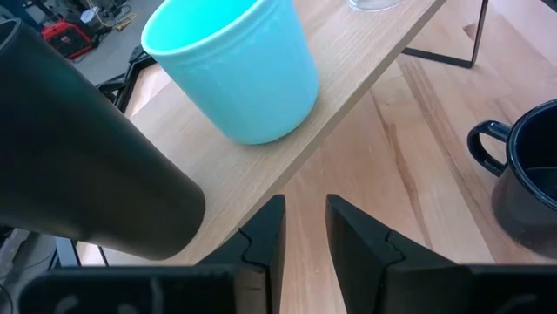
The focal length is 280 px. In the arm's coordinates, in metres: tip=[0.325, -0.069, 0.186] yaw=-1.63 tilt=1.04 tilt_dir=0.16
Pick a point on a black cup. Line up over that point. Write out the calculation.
Black cup: at (93, 188)
Going straight down, the gripper lands at: (364, 302)
Gap right in the picture ~ -0.094 m
Gap up in the picture ~ 0.014 m
Picture right, in the arm's axes = (cos(yaw), sin(yaw)) = (cos(-1.63), sin(-1.63)) = (-0.059, -0.998)
Picture up, in the arm's axes = (-sin(yaw), cos(yaw)) = (0.998, -0.059)
Move = gap right * picture right + gap up * picture up = -0.094 * (-0.059, -0.998) + 0.014 * (0.998, -0.059) = (0.020, 0.093) m
Goal = tip + move = (0.325, -0.069) + (0.020, 0.093) = (0.345, 0.024) m
Distance to move = sqrt(0.020**2 + 0.093**2) = 0.095 m
Lined up before the move (within 0.02 m)? 0.095 >= 0.02, so no
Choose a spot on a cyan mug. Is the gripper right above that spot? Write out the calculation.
Cyan mug: at (227, 46)
Going straight down, the gripper lands at: (364, 302)
Gap right in the picture ~ -0.023 m
Gap up in the picture ~ 0.068 m
Picture right, in the arm's axes = (cos(yaw), sin(yaw)) = (cos(-1.63), sin(-1.63)) = (-0.059, -0.998)
Picture up, in the arm's axes = (-sin(yaw), cos(yaw)) = (0.998, -0.059)
Move = gap right * picture right + gap up * picture up = -0.023 * (-0.059, -0.998) + 0.068 * (0.998, -0.059) = (0.069, 0.019) m
Goal = tip + move = (0.325, -0.069) + (0.069, 0.019) = (0.394, -0.050) m
Distance to move = sqrt(0.069**2 + 0.019**2) = 0.072 m
Lined up (within 0.02 m)? 0.072 >= 0.02, so no
